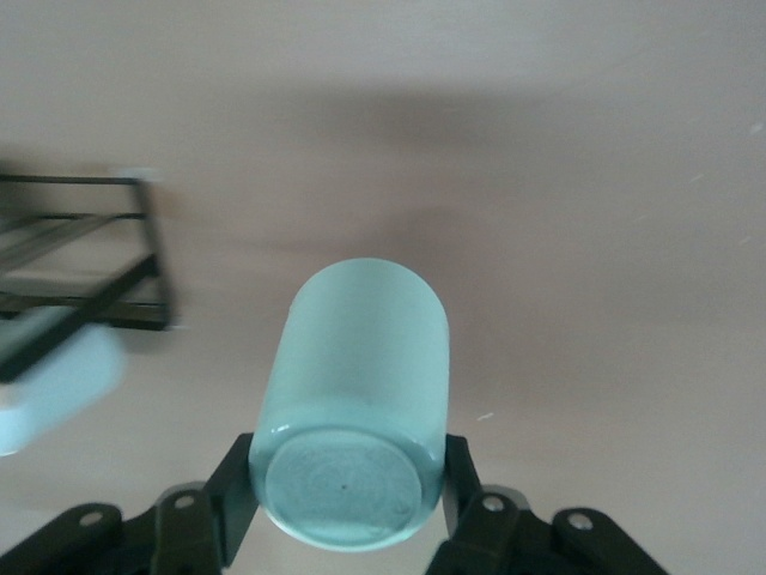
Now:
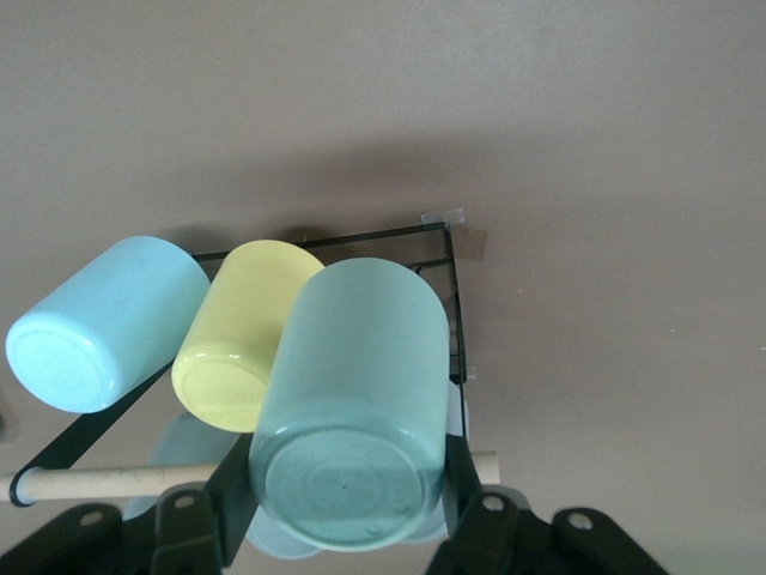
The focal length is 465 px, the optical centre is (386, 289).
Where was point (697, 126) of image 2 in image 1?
[357, 128]
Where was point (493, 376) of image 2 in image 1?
[204, 330]
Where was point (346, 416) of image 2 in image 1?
moved
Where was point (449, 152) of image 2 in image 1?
[138, 114]
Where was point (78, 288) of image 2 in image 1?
out of view
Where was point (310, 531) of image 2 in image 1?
moved
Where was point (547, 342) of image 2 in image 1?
[247, 305]
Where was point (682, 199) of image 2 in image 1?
[352, 194]
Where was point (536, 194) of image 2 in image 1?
[222, 168]
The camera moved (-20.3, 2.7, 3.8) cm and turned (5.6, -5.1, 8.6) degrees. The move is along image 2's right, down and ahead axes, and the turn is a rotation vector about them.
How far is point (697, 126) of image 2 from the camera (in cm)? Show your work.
Match in image 1: (357, 128)
Lens distortion: small
With the camera's turn undone = (357, 128) rotated by (-5.6, 5.1, -8.6) degrees = (379, 181)
Shift in x = 379 - 697 = -318 px
Pixels from centre = 379 - 386 = -7 px
Depth = (focal length * move right - pixels from centre * move ahead) / shift = (465 * (-20.3) - (-7) * 3.8) / (-318) = (-9439.5 - (-26.6)) / (-318) = -9412.9 / (-318) = 29.6 cm
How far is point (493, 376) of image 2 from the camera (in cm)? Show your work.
Match in image 1: (204, 330)
Lens distortion: small
With the camera's turn undone = (204, 330) rotated by (-5.6, 5.1, -8.6) degrees = (259, 398)
Shift in x = 259 - 493 = -234 px
Pixels from centre = 259 - 386 = -127 px
Depth = (focal length * move right - pixels from centre * move ahead) / shift = (465 * (-20.3) - (-127) * 3.8) / (-234) = (-9439.5 - (-482.6)) / (-234) = -8956.9 / (-234) = 38.3 cm
